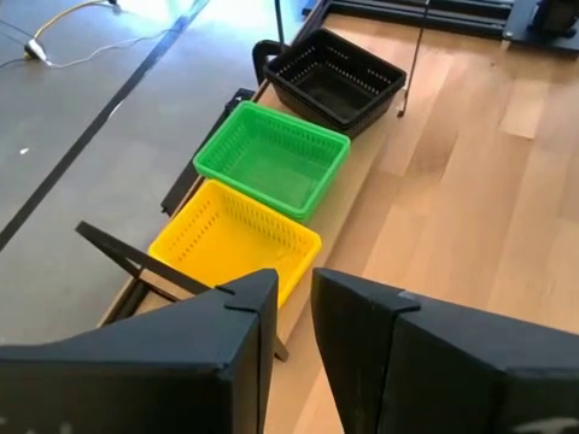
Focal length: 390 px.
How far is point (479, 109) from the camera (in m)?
0.58
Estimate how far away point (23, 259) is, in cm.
153.1
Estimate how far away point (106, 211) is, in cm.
158.4
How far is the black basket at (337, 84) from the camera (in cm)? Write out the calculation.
True size ≈ 17.0 cm
Edge pixels: (280, 54), (385, 111)
Size in the image = √((385 - 280)² + (111 - 54)²) = 119 px
Distance from the camera = focal length · true size / size in the image = 390 · 17.0 / 119 = 55.7 cm
